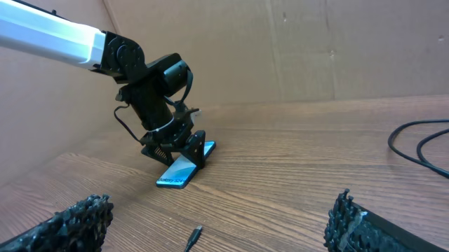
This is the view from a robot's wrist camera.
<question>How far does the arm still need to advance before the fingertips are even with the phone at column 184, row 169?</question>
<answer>32.6 cm.</answer>
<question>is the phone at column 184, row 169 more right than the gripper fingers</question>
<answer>No.</answer>
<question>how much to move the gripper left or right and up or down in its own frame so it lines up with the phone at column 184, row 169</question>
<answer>Left 8.4 cm / down 21.3 cm.</answer>
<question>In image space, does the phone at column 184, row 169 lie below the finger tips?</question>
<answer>No.</answer>
